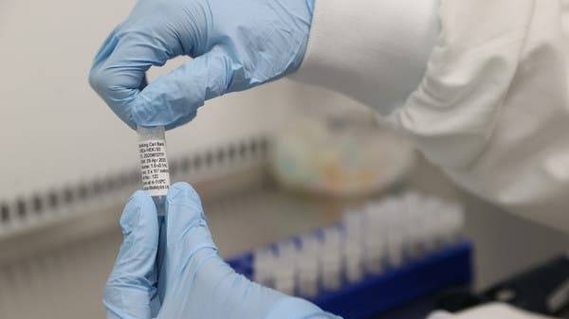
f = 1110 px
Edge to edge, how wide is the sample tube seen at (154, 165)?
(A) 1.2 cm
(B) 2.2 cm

A

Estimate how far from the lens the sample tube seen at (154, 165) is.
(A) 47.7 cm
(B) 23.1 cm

A

